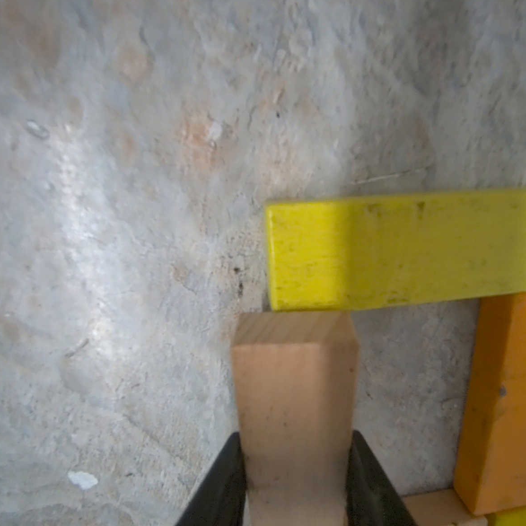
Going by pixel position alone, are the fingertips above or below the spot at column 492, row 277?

below

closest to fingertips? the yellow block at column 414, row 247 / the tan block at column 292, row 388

the tan block

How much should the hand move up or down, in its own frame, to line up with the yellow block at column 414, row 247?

55 mm up

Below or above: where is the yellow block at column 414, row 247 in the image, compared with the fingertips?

above

